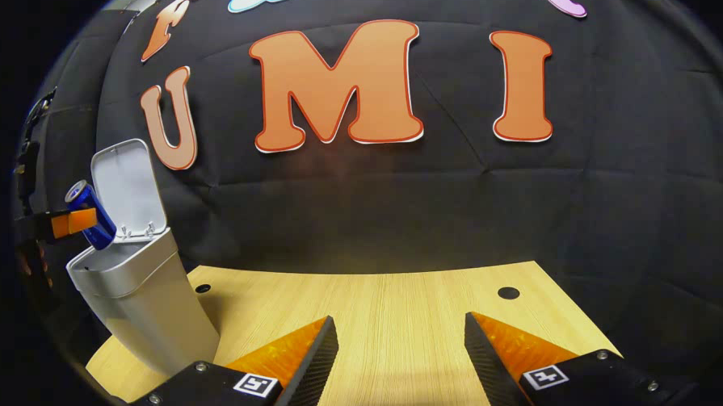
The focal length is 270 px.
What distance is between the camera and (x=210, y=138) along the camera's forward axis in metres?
0.557

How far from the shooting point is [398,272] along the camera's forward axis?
2.132 ft

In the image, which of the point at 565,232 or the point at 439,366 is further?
the point at 565,232

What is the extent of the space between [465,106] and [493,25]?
0.256 m

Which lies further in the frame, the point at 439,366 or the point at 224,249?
the point at 224,249

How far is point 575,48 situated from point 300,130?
2.422 feet

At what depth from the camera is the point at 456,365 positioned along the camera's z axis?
332 mm

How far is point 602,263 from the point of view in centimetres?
51.8

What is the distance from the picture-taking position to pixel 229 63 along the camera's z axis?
0.484 meters

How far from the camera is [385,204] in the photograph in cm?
57.5

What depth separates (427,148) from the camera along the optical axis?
51.6cm

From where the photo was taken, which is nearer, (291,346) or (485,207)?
(291,346)

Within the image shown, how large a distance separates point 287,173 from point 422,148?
0.994ft

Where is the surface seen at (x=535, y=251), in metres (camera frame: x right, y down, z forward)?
(0.474, 0.152, 0.583)

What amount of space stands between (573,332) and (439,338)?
0.283m

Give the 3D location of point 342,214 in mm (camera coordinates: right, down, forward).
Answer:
(-43, 30, 596)

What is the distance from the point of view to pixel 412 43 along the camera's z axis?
433 mm

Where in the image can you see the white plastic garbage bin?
(143, 298)
